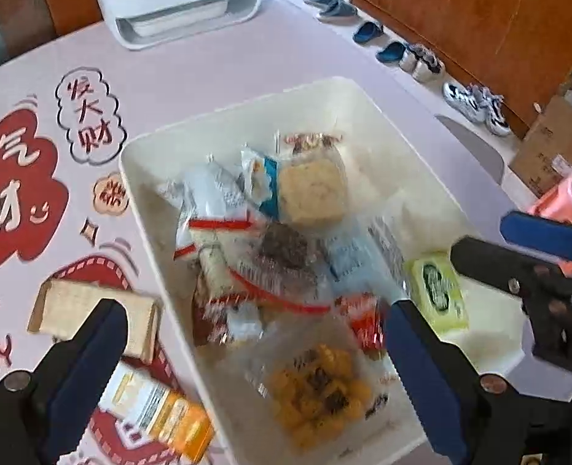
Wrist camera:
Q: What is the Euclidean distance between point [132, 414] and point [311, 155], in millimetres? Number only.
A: 282
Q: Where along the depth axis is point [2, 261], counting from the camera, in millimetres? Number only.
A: 322
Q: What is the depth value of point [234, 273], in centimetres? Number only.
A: 27.1
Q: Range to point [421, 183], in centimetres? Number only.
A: 32.5
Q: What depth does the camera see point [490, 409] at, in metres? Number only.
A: 0.070
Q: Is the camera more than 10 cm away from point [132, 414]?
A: Yes
